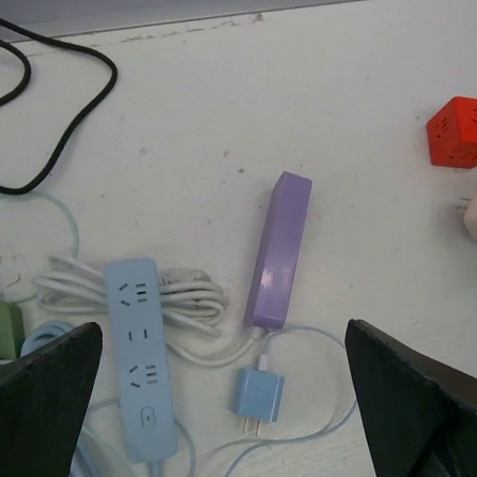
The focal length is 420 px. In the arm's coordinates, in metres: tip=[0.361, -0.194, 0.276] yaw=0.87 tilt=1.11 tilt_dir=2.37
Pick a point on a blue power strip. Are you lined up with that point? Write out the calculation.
Blue power strip: pixel (140, 355)
Spot straight below the gripper: (195, 353)
Offset right in the image ≈ -0.048 m
Offset up in the image ≈ -0.004 m
Image right, in the arm's axes = (cos(yaw), sin(yaw)) = (cos(0.87), sin(0.87)) = (0.645, 0.764)
Image up, in the arm's axes = (-sin(yaw), cos(yaw)) = (-0.764, 0.645)
Move = offset right × image right + offset up × image up = -0.048 × (0.645, 0.764) + (-0.004) × (-0.764, 0.645) = (-0.028, -0.039) m
New position = tip + move = (0.361, -0.194) + (-0.028, -0.039) = (0.333, -0.233) m
Length of the move = √((-0.028)² + (-0.039)²) = 0.048 m
Lined up (within 0.02 m)? 0.048 ≥ 0.02, so no
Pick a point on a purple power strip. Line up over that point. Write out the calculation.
Purple power strip: pixel (279, 251)
Spot straight below the gripper: (195, 353)
Offset right in the image ≈ 0.075 m
Offset up in the image ≈ 0.093 m
Image right, in the arm's axes = (cos(yaw), sin(yaw)) = (cos(0.87), sin(0.87)) = (0.645, 0.764)
Image up, in the arm's axes = (-sin(yaw), cos(yaw)) = (-0.764, 0.645)
Move = offset right × image right + offset up × image up = 0.075 × (0.645, 0.764) + 0.093 × (-0.764, 0.645) = (-0.023, 0.117) m
New position = tip + move = (0.361, -0.194) + (-0.023, 0.117) = (0.338, -0.077) m
Length of the move = √((-0.023)² + 0.117²) = 0.119 m
Lined up to begin with (within 0.02 m)? 0.119 ≥ 0.02, so no
